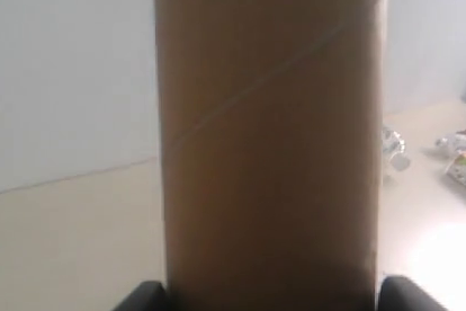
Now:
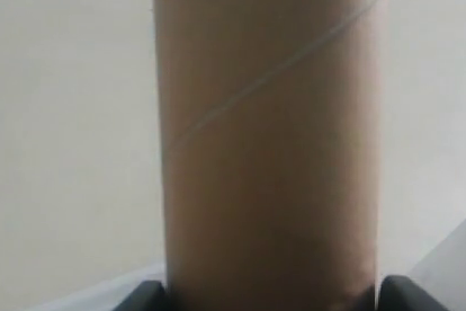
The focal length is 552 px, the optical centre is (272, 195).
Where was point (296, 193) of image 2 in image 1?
moved
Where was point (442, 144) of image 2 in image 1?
hidden
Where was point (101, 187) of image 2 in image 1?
out of view
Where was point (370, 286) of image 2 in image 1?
on the gripper
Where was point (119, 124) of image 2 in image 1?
out of view
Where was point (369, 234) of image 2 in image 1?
moved
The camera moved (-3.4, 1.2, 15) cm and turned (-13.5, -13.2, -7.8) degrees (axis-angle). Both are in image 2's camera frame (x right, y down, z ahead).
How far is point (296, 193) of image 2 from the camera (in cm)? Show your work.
Same point in image 1: it moved, so can't triangulate
Depth by eye ≈ 9.7 cm
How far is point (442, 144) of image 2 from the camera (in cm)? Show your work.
Same point in image 1: hidden, so can't triangulate
Depth by eye ≈ 54.9 cm
